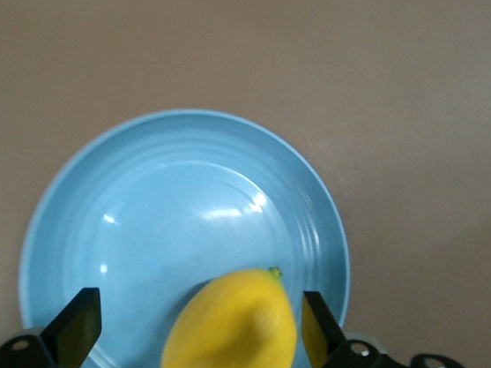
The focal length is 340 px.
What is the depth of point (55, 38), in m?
0.239
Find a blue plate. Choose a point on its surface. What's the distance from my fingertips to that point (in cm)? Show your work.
Where the fingertips would meet: at (201, 306), depth ≈ 16.4 cm
Blue plate: at (182, 198), depth ≈ 22.7 cm
Forward = object depth - fingertip depth = 22.7 - 16.4 = 6.3 cm
Right of the fingertips ≈ -1.7 cm
Down from the fingertips ≈ -4.9 cm
Straight-line distance = √(forward² + right² + down²) = √(6.3² + (-1.7)² + (-4.9)²) = 8.2 cm
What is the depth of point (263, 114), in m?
0.257
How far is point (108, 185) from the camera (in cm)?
21.5
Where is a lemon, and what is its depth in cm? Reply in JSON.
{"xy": [233, 337], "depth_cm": 16.3}
